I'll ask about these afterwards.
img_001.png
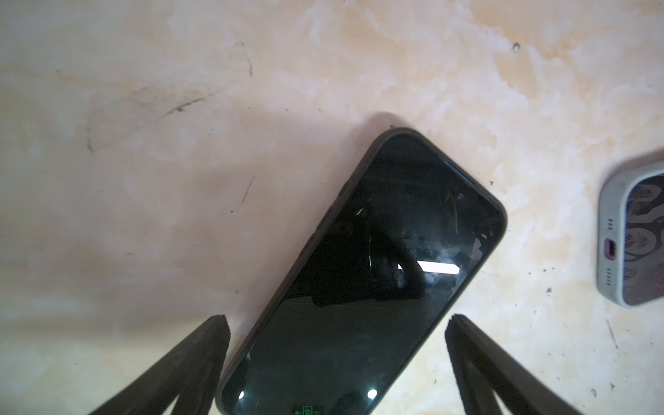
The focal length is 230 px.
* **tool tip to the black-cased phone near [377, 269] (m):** 0.032
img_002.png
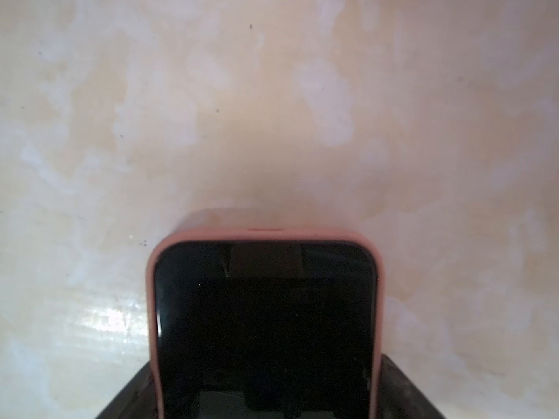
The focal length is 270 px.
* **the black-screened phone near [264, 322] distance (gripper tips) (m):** 0.025
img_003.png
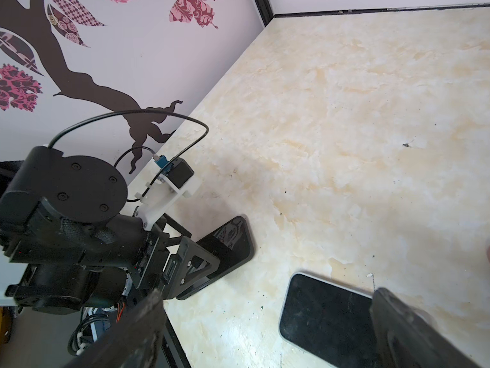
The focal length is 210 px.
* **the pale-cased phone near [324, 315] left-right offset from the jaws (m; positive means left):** -0.068
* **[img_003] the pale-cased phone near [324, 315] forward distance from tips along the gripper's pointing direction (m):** 0.092
